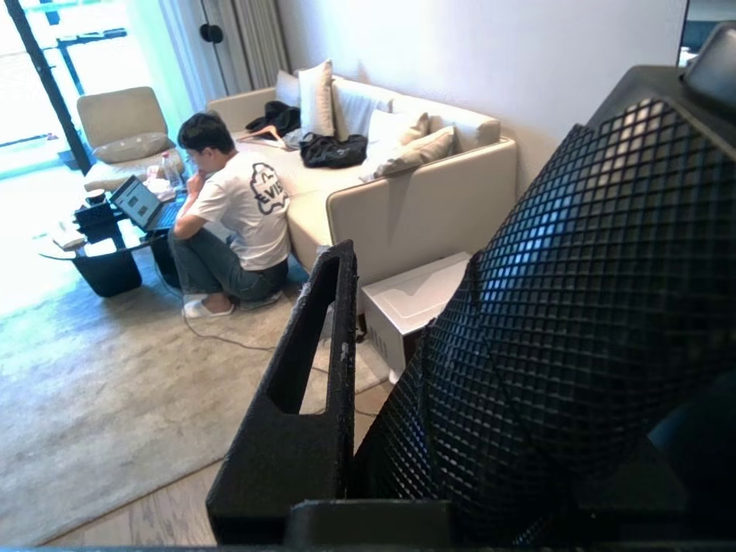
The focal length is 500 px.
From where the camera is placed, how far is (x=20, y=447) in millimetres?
1936

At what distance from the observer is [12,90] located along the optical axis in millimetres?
4067

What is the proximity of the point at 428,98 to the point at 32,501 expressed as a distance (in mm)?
2345

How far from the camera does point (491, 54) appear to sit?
1.947 m

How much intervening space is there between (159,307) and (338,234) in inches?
55.12

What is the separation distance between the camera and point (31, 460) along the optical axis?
6.122ft

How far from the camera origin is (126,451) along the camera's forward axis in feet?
6.037

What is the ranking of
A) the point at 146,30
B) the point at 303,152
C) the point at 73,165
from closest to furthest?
the point at 303,152
the point at 146,30
the point at 73,165

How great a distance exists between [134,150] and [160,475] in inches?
112.93

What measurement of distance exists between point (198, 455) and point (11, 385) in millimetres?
1179

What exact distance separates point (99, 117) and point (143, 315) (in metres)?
1.954

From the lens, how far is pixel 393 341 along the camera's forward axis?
1.762 metres

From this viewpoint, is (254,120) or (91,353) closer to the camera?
(91,353)

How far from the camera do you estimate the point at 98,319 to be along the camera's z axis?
104.70 inches

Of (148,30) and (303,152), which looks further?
(148,30)

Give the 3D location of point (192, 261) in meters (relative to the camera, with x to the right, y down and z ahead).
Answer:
(-0.823, -0.068, 2.302)

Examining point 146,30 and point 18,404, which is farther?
point 146,30

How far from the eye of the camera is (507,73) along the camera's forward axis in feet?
6.250

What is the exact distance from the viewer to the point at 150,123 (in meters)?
3.880

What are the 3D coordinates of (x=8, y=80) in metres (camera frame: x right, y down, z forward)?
(-2.941, -1.605, 4.025)

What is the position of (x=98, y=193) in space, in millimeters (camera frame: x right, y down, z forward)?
(-1377, -422, 2511)

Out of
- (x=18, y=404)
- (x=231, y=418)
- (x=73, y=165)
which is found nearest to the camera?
(x=231, y=418)

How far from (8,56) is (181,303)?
2966mm
